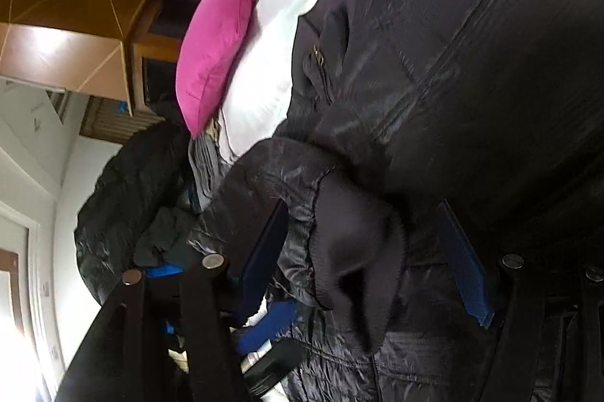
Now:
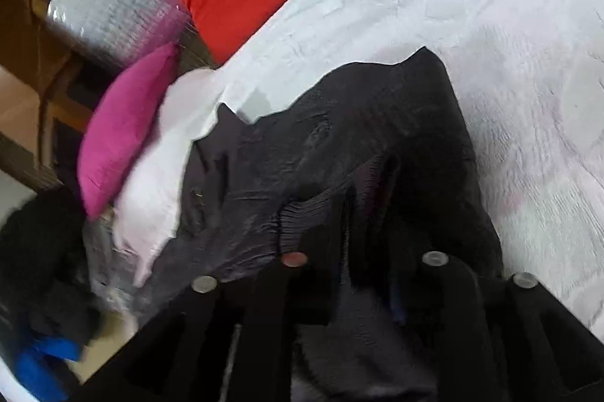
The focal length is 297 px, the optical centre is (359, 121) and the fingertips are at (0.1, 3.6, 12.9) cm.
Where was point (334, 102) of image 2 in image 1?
out of view
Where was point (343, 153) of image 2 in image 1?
out of view
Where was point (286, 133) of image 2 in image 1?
out of view
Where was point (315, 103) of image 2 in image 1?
out of view
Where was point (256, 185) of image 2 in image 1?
[387, 10]
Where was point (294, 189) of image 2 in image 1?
out of view
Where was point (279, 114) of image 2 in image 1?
out of view
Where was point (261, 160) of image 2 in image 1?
out of view
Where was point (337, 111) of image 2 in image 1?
out of view
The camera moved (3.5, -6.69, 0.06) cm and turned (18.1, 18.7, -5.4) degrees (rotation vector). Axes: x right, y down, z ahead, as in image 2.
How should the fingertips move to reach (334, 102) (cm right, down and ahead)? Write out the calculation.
Same point in image 1: out of view, so can't triangulate
Estimated depth ≈ 19.1 cm
Right of the camera = (x − centre x) × depth / focal length = (334 − 359) × 19.1 / 297 = -1.6 cm
Down from the camera = (y − centre y) × depth / focal length = (102 − 121) × 19.1 / 297 = -1.2 cm
From the fingertips = (right, down, depth) − fingertips = (-1.6, -1.2, 19.1) − (0.1, 3.6, 12.9) = (-1.7, -4.8, 6.2) cm
Between the fingers? no
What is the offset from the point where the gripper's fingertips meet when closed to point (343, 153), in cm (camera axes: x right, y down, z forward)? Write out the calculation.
Same point in image 1: out of view, so can't triangulate
Estimated depth ≈ 16.0 cm
Right of the camera = (x − centre x) × depth / focal length = (343 − 359) × 16.0 / 297 = -0.9 cm
Down from the camera = (y − centre y) × depth / focal length = (153 − 121) × 16.0 / 297 = 1.7 cm
From the fingertips = (right, down, depth) − fingertips = (-0.9, 1.7, 16.0) − (0.1, 3.6, 12.9) = (-1.0, -1.9, 3.1) cm
Between the fingers? no
